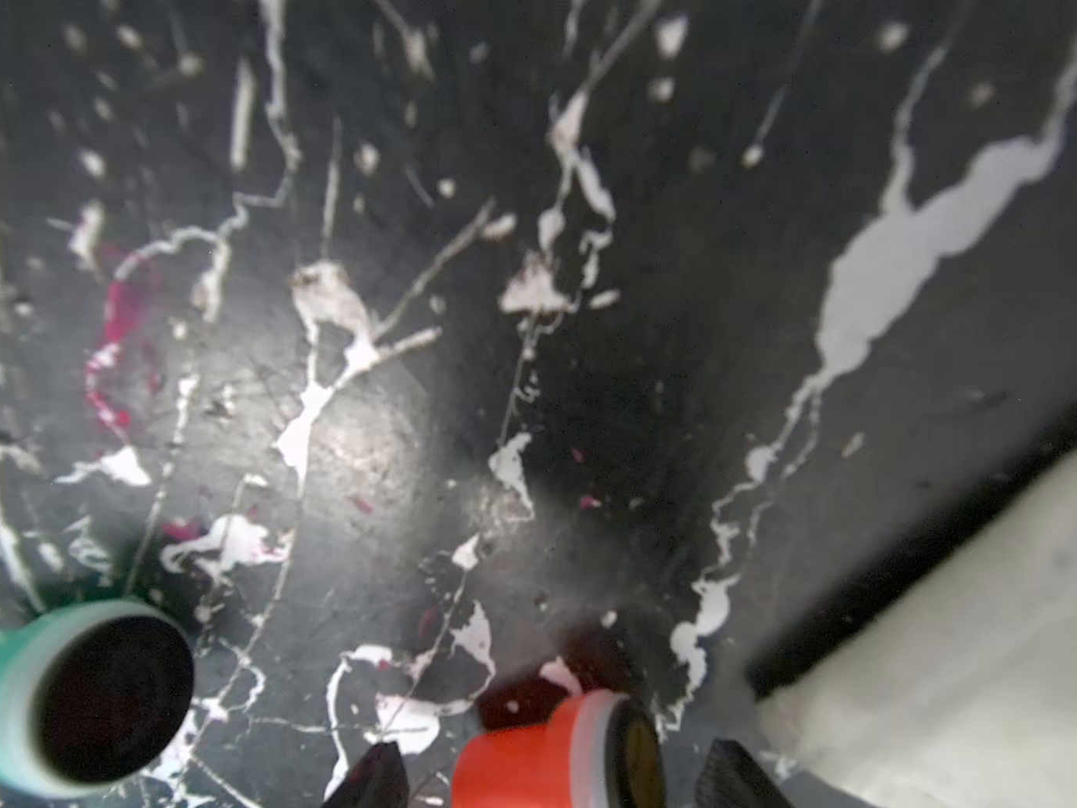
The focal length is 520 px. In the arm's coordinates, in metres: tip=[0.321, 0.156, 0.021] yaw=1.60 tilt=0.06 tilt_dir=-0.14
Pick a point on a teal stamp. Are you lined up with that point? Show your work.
Teal stamp: at (60, 697)
Going straight down, the gripper lands at: (562, 769)
Gap right in the picture ≈ -0.070 m
Gap up in the picture ≈ 0.029 m
Picture right, in the arm's axes = (cos(yaw), sin(yaw)) = (cos(1.60), sin(1.60)) = (-0.029, 1.000)
Picture up, in the arm's axes = (-sin(yaw), cos(yaw)) = (-1.000, -0.029)
Move = gap right × picture right + gap up × picture up = -0.070 × (-0.029, 1.000) + 0.029 × (-1.000, -0.029) = (-0.027, -0.071) m
New position = tip + move = (0.321, 0.156) + (-0.027, -0.071) = (0.294, 0.085) m
Length of the move = √((-0.027)² + (-0.071)²) = 0.076 m
Lined up (within 0.02 m)? 0.076 ≥ 0.02, so no
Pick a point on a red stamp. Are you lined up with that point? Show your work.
Red stamp: at (545, 795)
Going straight down, the gripper lands at: (562, 769)
Gap right in the picture ≈ -0.003 m
Gap up in the picture ≈ 0.012 m (as if seen from straight overhead; perspective puts the point's pixel below the landing spot)
Picture right, in the arm's axes = (cos(yaw), sin(yaw)) = (cos(1.60), sin(1.60)) = (-0.029, 1.000)
Picture up, in the arm's axes = (-sin(yaw), cos(yaw)) = (-1.000, -0.029)
Move = gap right × picture right + gap up × picture up = -0.003 × (-0.029, 1.000) + 0.012 × (-1.000, -0.029) = (-0.012, -0.003) m
New position = tip + move = (0.321, 0.156) + (-0.012, -0.003) = (0.309, 0.153) m
Length of the move = √((-0.012)² + (-0.003)²) = 0.012 m
Lined up (within 0.02 m)? 0.012 < 0.02, so yes
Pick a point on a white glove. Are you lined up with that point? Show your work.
White glove: at (1043, 645)
Going straight down, the gripper lands at: (562, 769)
Gap right in the picture ≈ 0.076 m
Gap up in the picture ≈ 0.029 m
Picture right, in the arm's axes = (cos(yaw), sin(yaw)) = (cos(1.60), sin(1.60)) = (-0.029, 1.000)
Picture up, in the arm's axes = (-sin(yaw), cos(yaw)) = (-1.000, -0.029)
Move = gap right × picture right + gap up × picture up = 0.076 × (-0.029, 1.000) + 0.029 × (-1.000, -0.029) = (-0.031, 0.075) m
New position = tip + move = (0.321, 0.156) + (-0.031, 0.075) = (0.290, 0.231) m
Length of the move = √((-0.031)² + 0.075²) = 0.081 m
Lined up (within 0.02 m)? 0.081 ≥ 0.02, so no
